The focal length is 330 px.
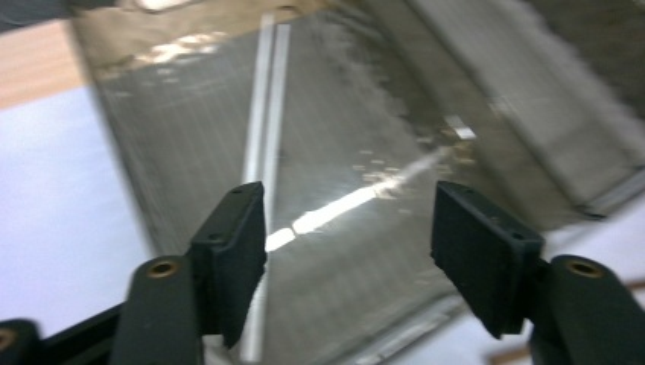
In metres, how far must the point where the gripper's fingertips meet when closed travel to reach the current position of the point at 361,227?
0.107

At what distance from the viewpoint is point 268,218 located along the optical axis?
0.701 feet

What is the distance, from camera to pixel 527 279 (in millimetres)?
68

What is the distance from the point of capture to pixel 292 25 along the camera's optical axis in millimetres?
276

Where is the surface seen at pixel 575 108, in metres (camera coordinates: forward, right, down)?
(0.272, 0.211, -0.062)

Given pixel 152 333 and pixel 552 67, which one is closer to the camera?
pixel 152 333

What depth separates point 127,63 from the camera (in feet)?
0.817

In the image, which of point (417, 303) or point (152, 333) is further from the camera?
point (417, 303)

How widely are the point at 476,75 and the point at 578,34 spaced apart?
8.0 cm

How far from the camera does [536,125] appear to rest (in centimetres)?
26.2

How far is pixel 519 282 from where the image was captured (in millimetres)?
68

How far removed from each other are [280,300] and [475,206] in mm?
144

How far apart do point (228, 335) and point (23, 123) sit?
0.824 feet

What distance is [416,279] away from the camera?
0.209 metres

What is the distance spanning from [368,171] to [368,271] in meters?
0.069

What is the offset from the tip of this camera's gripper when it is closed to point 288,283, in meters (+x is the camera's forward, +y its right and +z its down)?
(0.086, -0.030, 0.053)

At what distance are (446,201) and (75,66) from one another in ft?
1.001

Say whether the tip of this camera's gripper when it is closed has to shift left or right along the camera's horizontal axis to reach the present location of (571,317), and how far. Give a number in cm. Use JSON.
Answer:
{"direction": "right", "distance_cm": 3.1}

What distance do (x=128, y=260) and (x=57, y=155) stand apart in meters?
0.090

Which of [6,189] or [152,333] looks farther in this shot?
[6,189]

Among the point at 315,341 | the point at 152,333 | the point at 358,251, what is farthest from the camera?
the point at 358,251

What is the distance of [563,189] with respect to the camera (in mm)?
158

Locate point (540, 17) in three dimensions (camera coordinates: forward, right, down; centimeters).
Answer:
(27.9, 18.6, -14.1)

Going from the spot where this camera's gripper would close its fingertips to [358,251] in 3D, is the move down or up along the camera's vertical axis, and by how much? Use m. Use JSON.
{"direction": "down", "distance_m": 0.036}

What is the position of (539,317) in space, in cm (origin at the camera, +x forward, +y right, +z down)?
(6.3, 4.2, 2.6)

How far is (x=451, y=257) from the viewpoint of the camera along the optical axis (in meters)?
0.092

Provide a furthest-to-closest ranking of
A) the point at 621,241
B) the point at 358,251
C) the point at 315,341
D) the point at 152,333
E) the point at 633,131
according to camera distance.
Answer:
the point at 633,131 → the point at 621,241 → the point at 358,251 → the point at 315,341 → the point at 152,333
